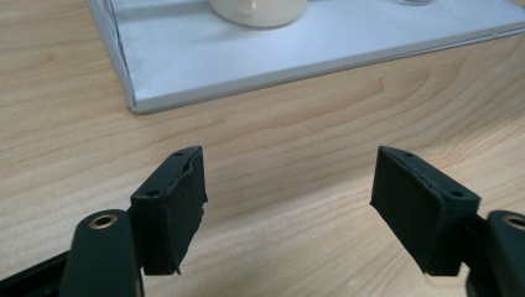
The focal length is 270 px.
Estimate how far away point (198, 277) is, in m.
0.12
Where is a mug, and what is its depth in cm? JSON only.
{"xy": [250, 12], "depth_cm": 21.6}
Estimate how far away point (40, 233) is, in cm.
12.4
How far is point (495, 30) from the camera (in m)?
0.26
